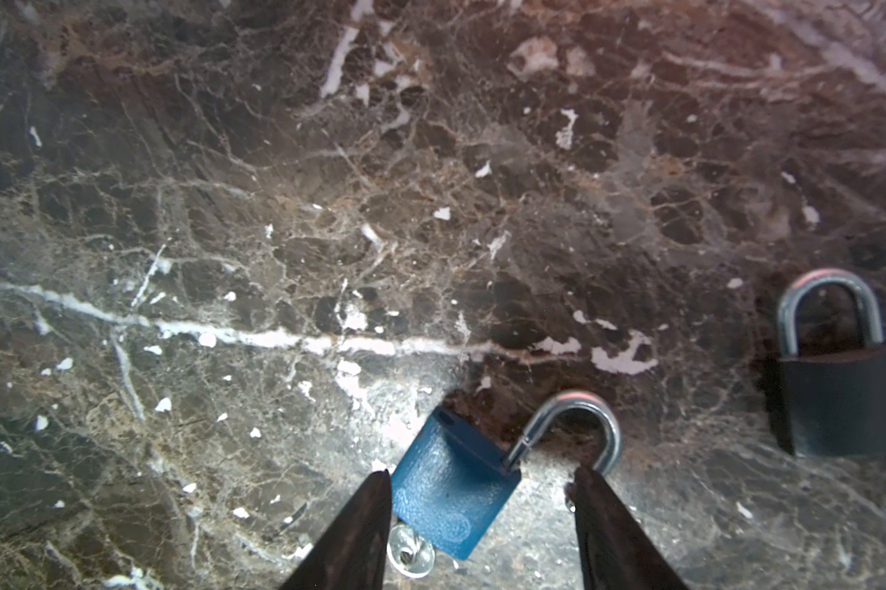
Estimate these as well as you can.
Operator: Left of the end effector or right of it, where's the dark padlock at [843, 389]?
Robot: The dark padlock at [843, 389]? right.
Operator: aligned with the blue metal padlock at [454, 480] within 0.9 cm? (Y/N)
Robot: N
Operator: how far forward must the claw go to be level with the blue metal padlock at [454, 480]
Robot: Around 1.6 cm forward.
